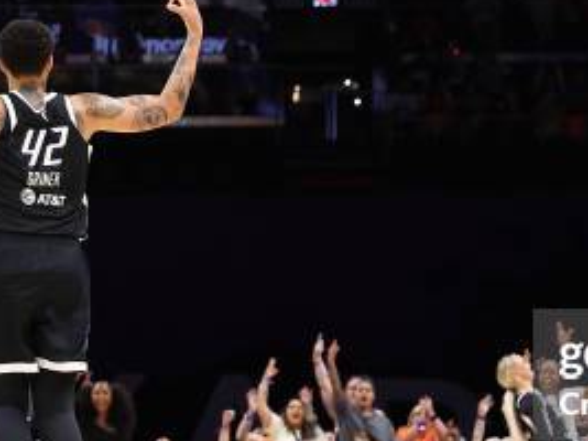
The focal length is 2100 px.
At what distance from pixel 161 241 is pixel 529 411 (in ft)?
27.8

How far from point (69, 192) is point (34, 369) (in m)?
0.62

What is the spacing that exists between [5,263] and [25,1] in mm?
13469

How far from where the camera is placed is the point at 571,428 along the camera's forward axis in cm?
1430

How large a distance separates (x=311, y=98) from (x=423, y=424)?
393 cm

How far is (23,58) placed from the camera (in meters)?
7.42

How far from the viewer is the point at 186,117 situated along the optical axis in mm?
19840

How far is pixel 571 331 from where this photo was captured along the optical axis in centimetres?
1886

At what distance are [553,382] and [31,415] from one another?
8614 millimetres

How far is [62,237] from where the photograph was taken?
24.1ft

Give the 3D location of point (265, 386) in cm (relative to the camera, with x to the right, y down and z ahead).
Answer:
(-24, 138, 1751)

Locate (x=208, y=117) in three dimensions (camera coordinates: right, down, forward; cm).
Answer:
(-80, -96, 1972)

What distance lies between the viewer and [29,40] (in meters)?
7.42

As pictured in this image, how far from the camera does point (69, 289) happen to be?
7.27m

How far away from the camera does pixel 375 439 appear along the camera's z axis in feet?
54.6

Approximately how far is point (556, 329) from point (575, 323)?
1.01ft

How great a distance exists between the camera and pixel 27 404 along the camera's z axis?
7371 millimetres

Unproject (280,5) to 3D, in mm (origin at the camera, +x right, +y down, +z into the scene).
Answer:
(-123, -2006, 19667)
